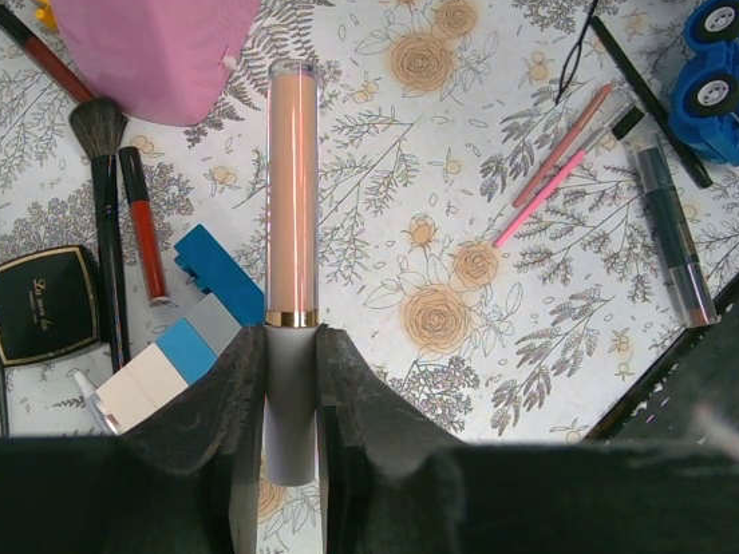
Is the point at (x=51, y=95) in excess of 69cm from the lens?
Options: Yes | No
No

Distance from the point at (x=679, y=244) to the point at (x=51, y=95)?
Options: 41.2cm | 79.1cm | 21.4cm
41.2cm

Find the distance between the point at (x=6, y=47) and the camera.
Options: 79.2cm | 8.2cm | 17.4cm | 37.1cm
37.1cm

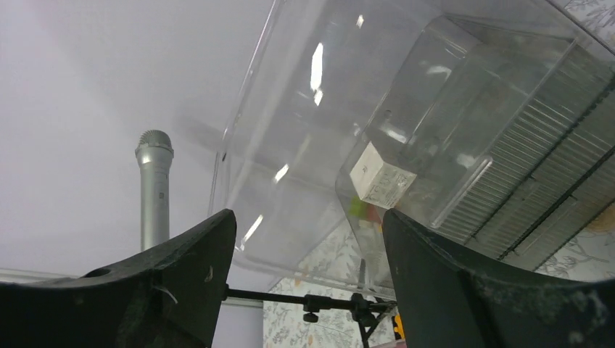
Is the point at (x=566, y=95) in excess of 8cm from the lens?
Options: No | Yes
Yes

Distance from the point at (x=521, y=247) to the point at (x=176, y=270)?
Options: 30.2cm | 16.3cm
30.2cm

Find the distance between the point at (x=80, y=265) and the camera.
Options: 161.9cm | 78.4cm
78.4cm

